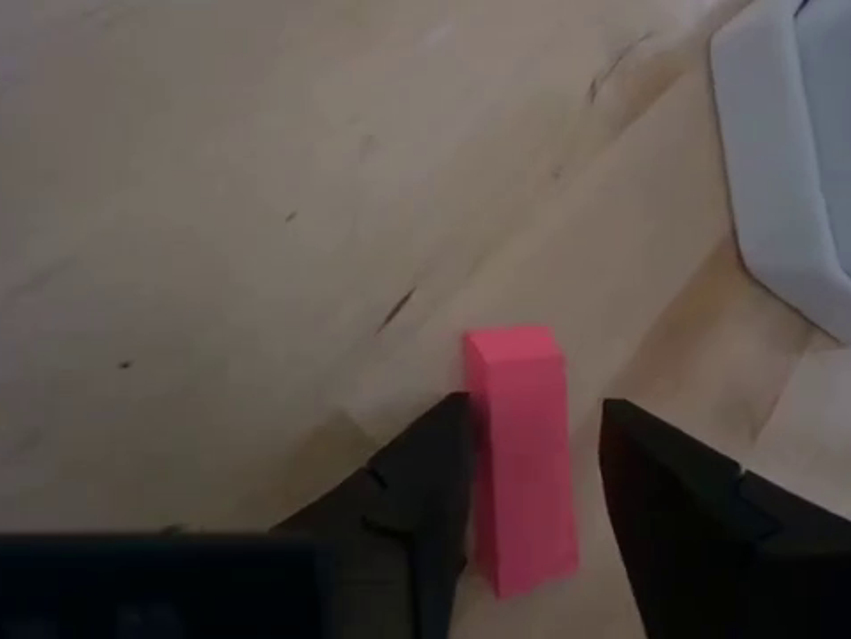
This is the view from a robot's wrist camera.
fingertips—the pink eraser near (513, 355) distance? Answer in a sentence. The distance from the fingertips to the pink eraser near (513, 355) is 0.014 m.
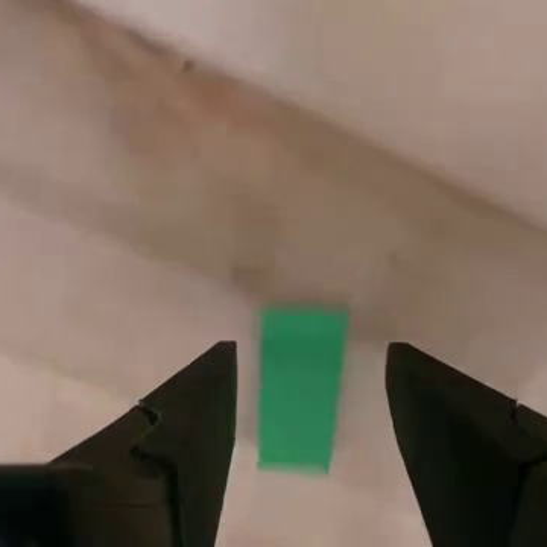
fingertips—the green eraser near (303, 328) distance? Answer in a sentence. The distance from the fingertips to the green eraser near (303, 328) is 0.008 m.
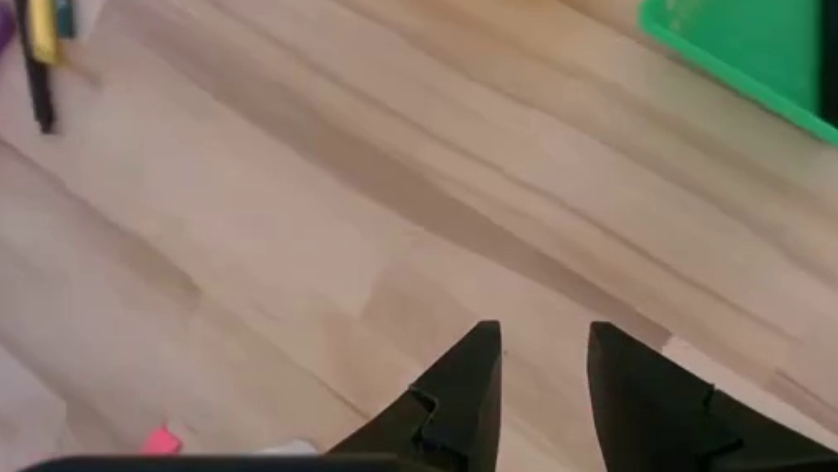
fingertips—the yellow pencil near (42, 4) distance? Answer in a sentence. The distance from the fingertips to the yellow pencil near (42, 4) is 0.444 m.
